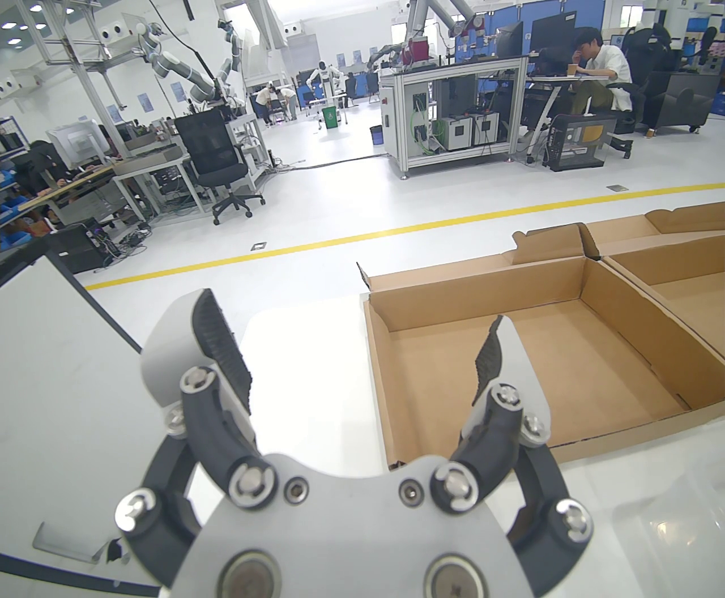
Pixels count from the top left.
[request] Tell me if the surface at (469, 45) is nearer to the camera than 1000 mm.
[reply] No
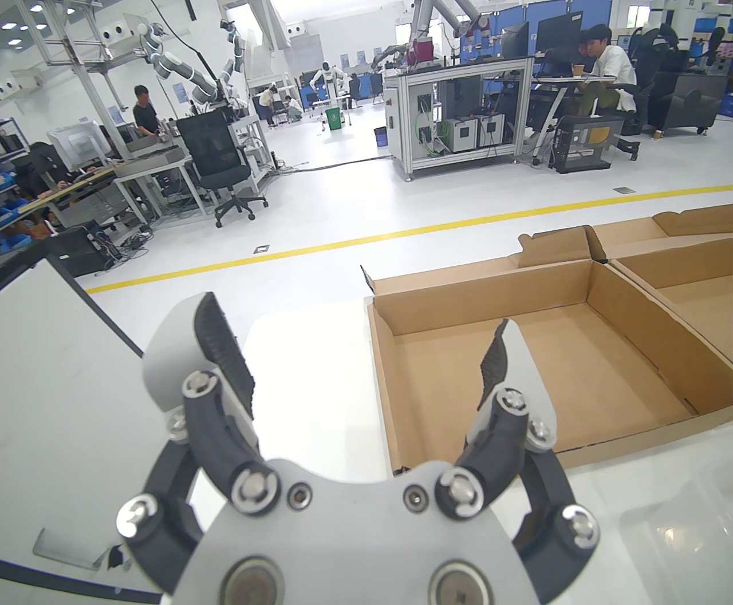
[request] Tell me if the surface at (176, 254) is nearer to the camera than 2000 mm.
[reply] No
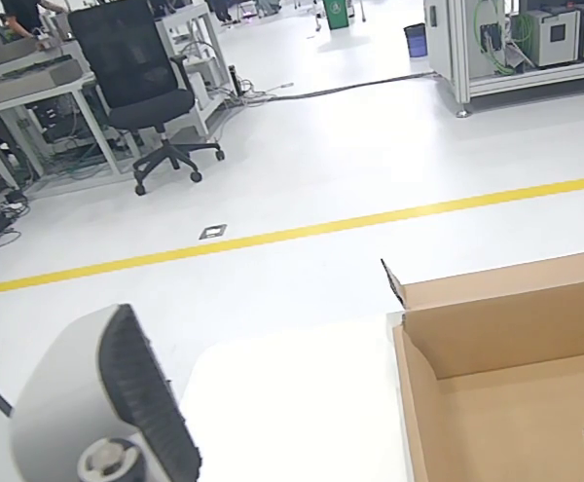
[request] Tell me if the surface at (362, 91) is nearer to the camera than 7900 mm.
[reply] Yes
